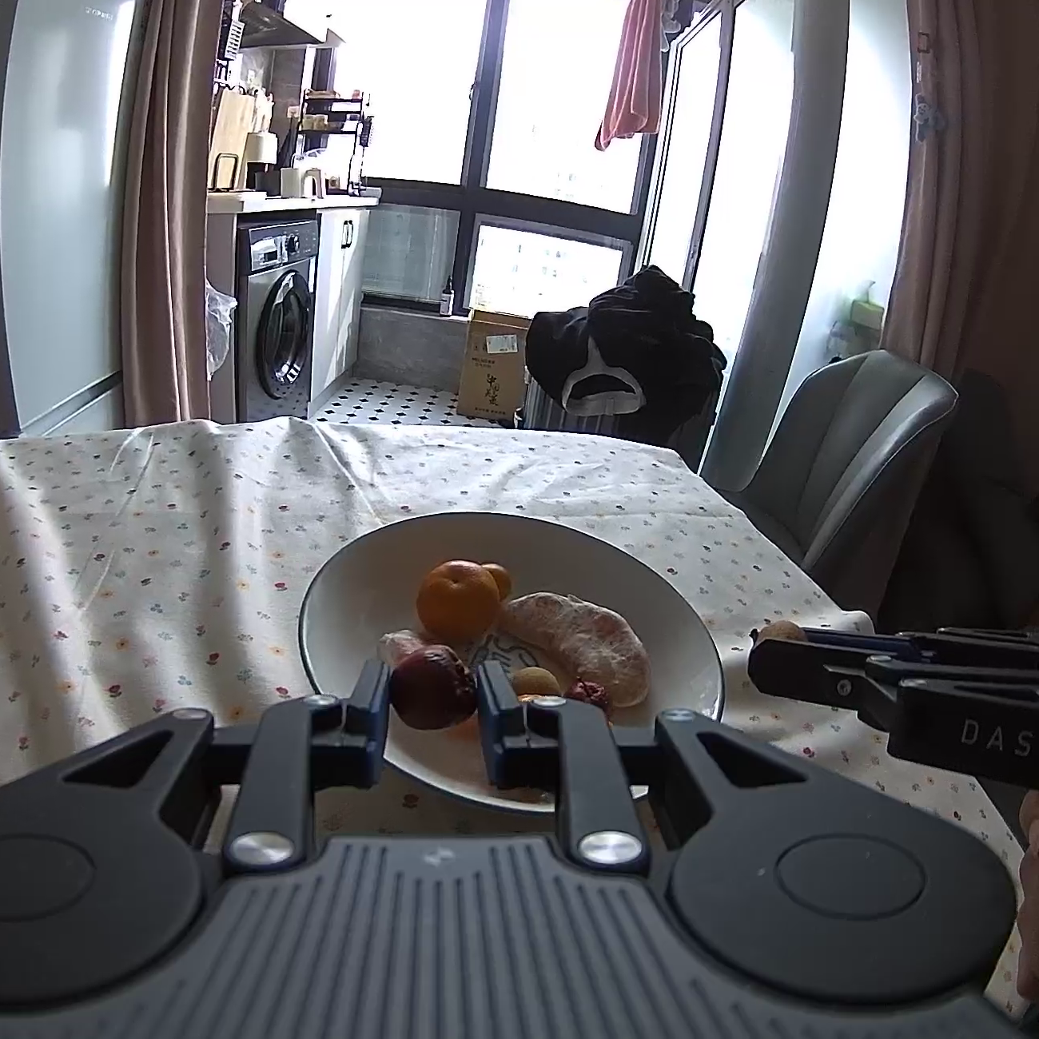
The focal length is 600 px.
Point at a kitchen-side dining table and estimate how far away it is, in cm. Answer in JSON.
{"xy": [44, 560], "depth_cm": 30.7}
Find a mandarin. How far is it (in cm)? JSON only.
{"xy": [457, 600], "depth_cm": 29.2}
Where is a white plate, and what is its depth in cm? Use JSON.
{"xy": [603, 552], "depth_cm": 34.5}
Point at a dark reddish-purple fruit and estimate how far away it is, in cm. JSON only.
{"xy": [433, 688], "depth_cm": 13.0}
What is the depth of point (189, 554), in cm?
34.9
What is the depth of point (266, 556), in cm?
35.9
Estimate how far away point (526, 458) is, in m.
0.53
